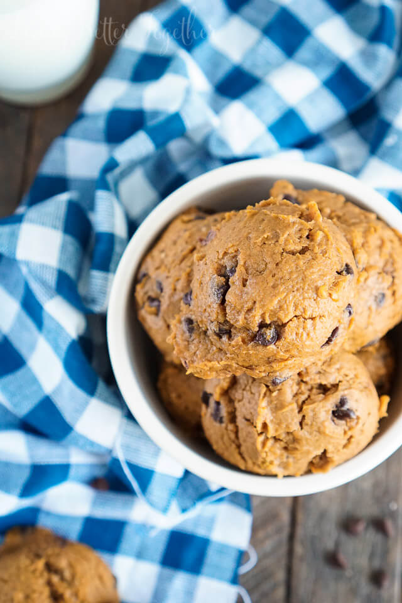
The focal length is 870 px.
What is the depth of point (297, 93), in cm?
37.7
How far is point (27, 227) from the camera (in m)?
0.362
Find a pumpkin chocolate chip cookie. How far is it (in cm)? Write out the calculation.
Pixel: (267, 293)
Edge pixels: (189, 371), (335, 225)
Span in pixels = √((335 − 189)² + (371 − 225)²) = 206 px
True span ≈ 6.3 cm
Depth = focal length × true span / span in pixels = 870 × 6.3 / 206 = 26.6 cm
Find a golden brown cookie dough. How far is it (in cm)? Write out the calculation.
Pixel: (294, 418)
Edge pixels: (205, 432), (387, 403)
Span in pixels = √((387 − 205)² + (432 − 403)²) = 184 px
True span ≈ 6.2 cm
Depth = focal length × true span / span in pixels = 870 × 6.2 / 184 = 29.3 cm
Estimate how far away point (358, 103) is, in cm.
38.0
